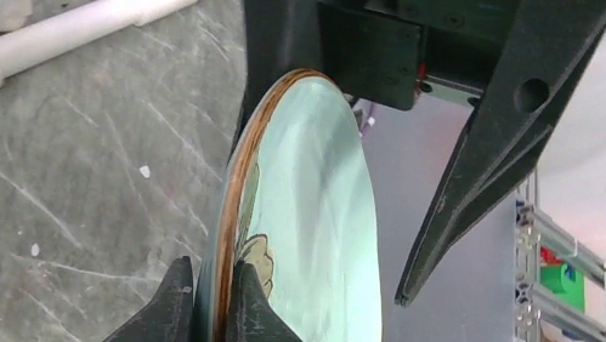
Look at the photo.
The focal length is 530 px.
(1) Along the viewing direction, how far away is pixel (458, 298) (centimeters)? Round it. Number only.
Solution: 68
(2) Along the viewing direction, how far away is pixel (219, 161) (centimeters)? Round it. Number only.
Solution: 46
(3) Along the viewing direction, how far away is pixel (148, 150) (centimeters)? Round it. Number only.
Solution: 42
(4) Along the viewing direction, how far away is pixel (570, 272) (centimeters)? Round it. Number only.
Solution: 91
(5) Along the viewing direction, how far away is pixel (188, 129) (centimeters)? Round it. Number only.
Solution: 45
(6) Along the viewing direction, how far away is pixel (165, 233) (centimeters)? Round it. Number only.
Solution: 41
